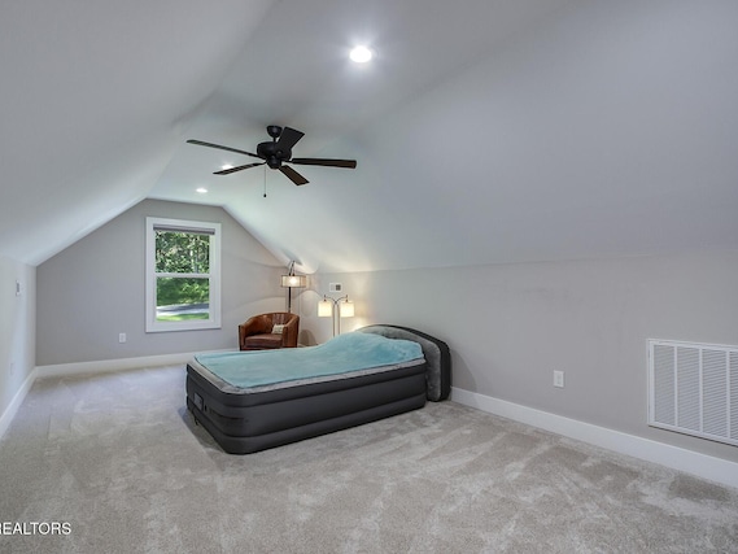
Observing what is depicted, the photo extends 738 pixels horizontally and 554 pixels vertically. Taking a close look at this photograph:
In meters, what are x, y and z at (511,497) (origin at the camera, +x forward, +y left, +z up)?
(2.22, -0.78, -1.20)

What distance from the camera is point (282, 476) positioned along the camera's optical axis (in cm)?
247

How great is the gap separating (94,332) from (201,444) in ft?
12.0

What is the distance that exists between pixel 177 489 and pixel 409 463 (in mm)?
1392

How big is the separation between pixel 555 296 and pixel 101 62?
126 inches

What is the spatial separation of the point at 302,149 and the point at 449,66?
180cm

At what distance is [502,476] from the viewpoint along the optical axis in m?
2.46

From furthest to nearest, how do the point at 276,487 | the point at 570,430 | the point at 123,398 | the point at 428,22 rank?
the point at 123,398, the point at 570,430, the point at 276,487, the point at 428,22

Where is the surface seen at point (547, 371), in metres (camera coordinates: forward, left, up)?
(3.31, -1.46, -0.77)

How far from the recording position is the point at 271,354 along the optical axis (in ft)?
12.7

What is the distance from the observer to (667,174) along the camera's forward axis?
88.5 inches

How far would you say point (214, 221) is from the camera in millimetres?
6489

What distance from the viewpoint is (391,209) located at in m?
3.89

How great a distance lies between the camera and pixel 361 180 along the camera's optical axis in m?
3.77

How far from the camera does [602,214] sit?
269 cm

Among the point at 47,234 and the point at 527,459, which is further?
the point at 47,234

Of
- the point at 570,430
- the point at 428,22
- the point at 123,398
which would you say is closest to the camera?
the point at 428,22

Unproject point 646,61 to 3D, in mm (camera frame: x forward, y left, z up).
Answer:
(1857, -1266, 982)

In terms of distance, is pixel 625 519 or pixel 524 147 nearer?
pixel 625 519

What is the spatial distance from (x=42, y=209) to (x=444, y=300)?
133 inches

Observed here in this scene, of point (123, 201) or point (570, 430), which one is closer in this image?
point (570, 430)

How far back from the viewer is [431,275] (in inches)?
173

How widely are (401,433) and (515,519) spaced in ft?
4.06
